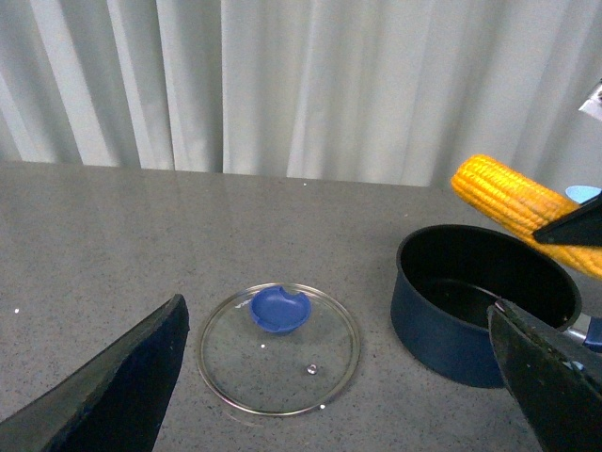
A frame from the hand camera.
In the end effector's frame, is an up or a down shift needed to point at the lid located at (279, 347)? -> Move down.
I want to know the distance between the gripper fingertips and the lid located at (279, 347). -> Around 31cm to the lid located at (279, 347).
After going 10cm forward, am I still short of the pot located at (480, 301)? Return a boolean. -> True
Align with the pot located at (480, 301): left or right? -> Should be right.
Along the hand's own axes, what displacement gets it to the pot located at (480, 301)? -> Move 21cm to the right, 23cm down and 27cm forward.
